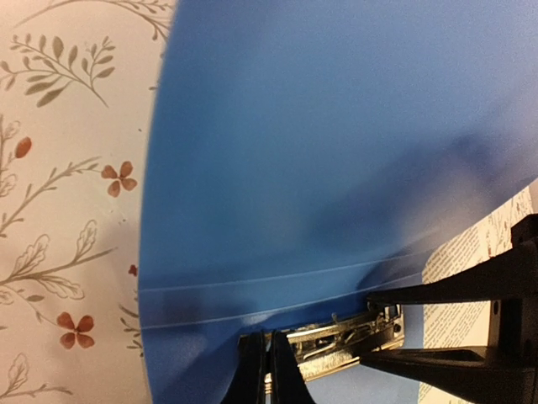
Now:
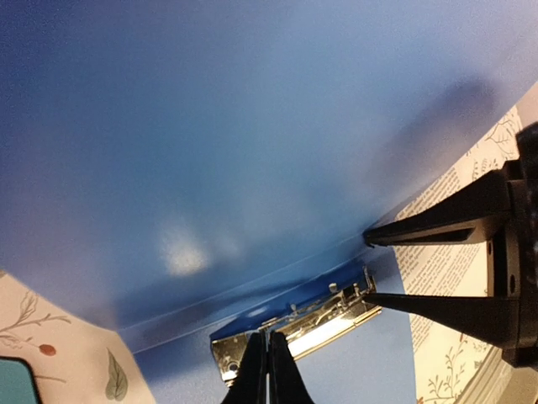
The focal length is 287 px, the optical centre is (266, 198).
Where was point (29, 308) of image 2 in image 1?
[20, 377]
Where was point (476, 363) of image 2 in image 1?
hidden
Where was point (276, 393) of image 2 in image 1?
on the gripper
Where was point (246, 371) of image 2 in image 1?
on the gripper
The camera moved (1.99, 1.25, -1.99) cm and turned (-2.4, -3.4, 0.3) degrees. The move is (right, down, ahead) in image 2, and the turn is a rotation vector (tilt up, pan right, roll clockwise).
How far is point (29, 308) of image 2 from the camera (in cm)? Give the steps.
Match in image 1: (20, 377)
Lens distortion: too large to triangulate
Depth ≈ 8.7 cm
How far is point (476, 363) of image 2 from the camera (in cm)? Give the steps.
Match in image 1: hidden, so can't triangulate
Depth ≈ 22.0 cm
